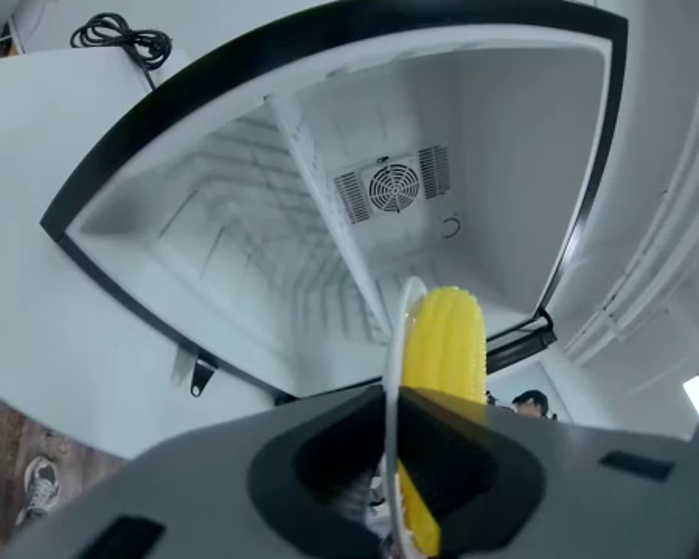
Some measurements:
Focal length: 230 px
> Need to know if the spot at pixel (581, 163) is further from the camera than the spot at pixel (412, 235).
no
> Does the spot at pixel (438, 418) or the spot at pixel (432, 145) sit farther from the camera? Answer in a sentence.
The spot at pixel (432, 145) is further away.
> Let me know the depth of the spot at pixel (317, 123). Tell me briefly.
Roughly 27.8 cm from the viewpoint.
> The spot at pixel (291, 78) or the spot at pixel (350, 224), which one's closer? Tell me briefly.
Closer: the spot at pixel (291, 78)
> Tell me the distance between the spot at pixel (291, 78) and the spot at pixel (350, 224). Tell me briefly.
Straight line: 30.3 cm.
